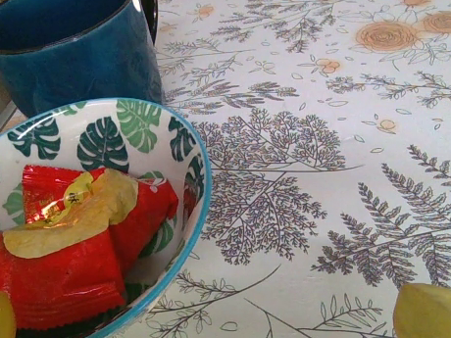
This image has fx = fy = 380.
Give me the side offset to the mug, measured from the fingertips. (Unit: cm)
Left: 5.9cm.
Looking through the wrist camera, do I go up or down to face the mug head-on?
Up.
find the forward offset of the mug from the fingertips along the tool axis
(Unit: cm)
10.9cm.
